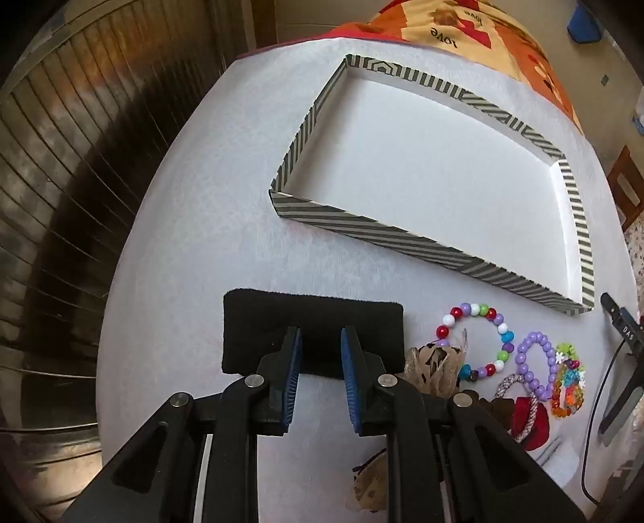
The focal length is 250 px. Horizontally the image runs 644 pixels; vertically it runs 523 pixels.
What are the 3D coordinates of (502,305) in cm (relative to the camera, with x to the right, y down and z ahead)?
(15.3, 3.0, 16.8)

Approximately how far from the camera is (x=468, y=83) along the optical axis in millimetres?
234

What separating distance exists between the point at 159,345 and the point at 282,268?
0.367ft

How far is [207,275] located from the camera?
168 millimetres

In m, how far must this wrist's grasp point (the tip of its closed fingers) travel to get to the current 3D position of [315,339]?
0.005

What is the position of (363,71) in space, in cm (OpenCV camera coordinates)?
(5.1, -24.0, 22.4)

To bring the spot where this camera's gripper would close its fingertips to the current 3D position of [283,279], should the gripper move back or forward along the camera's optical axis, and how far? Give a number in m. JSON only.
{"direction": "forward", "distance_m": 0.039}

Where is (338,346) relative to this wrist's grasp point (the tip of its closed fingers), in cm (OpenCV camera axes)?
(1.0, 0.8, 0.1)

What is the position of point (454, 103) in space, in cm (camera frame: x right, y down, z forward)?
(16.5, -20.6, 22.3)

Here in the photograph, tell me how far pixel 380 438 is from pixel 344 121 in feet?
0.911

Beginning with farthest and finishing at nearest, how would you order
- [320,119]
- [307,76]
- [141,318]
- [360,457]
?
[307,76] → [320,119] → [141,318] → [360,457]

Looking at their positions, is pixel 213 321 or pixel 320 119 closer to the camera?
pixel 213 321

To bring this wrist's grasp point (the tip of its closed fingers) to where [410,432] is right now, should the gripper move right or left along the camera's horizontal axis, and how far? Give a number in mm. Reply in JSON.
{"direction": "right", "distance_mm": 24}

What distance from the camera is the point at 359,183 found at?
0.196 metres

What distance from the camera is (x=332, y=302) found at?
14.1 centimetres

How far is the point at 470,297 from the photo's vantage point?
169mm

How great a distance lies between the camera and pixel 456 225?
0.189 meters

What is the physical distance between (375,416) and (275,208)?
0.490 ft

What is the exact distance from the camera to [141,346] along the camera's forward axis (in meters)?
0.146

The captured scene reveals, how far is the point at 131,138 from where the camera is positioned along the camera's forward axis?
0.236m

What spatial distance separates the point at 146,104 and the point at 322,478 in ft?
1.579

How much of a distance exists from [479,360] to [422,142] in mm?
212

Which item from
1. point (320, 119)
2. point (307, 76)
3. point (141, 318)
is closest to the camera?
point (141, 318)

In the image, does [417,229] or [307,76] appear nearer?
[417,229]

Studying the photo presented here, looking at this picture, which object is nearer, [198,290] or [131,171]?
[198,290]

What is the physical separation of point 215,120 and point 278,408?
0.285 m

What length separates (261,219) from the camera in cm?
18.5
